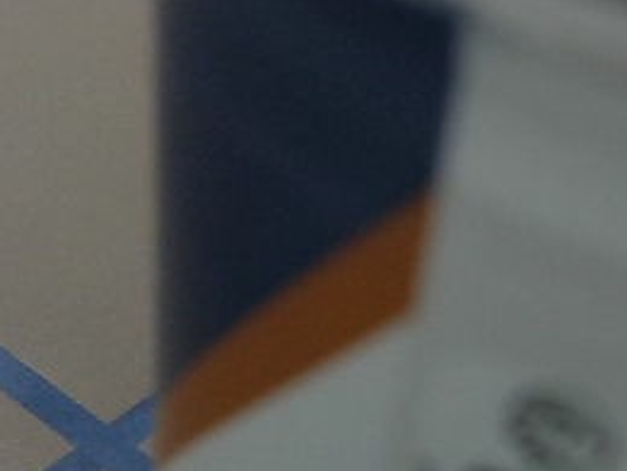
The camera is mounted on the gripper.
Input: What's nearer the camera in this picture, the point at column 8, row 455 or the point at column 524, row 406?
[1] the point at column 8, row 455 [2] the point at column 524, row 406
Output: 2
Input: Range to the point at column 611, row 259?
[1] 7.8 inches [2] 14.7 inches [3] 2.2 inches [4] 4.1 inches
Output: 4
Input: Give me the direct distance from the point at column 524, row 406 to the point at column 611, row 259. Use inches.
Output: 0.6 inches.
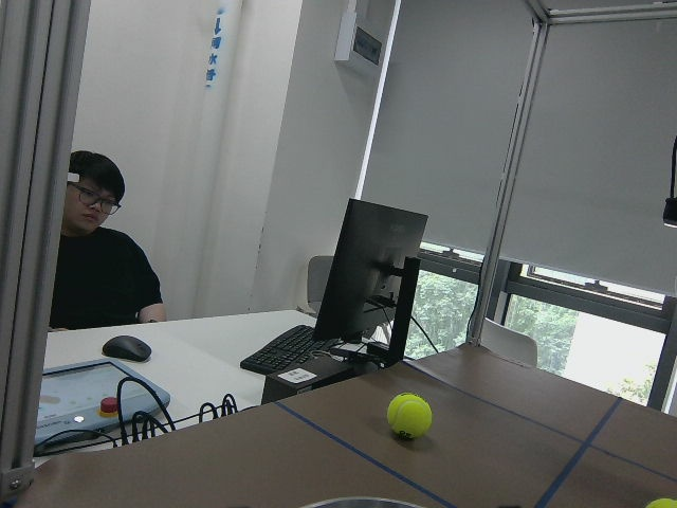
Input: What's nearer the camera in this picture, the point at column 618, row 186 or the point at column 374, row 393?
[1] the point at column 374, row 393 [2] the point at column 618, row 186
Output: 1
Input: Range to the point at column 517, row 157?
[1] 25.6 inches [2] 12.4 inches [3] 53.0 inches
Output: 3
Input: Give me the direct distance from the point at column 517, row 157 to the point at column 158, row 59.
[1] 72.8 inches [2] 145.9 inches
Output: 1
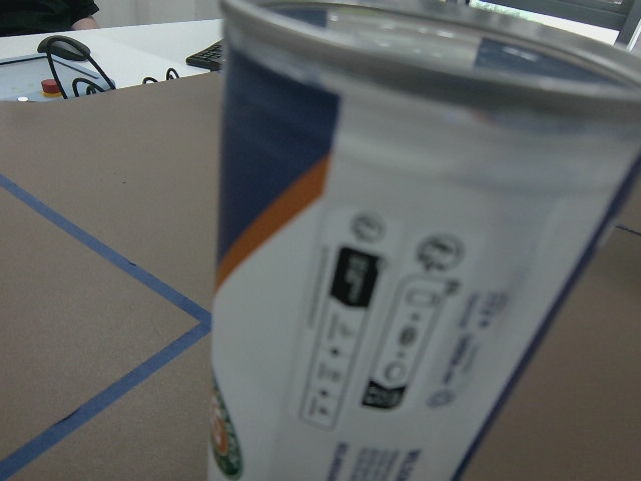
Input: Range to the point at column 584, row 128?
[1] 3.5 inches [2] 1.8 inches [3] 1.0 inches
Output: 1
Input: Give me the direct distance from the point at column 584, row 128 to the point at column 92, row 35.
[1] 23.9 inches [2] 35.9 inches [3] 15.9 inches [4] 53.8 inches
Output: 4
